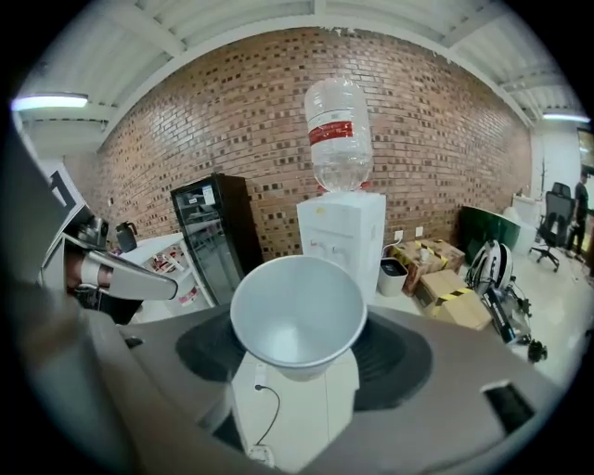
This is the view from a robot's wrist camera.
Point to the small white cup, then give the depth in inches.
297,311, 3.8 in
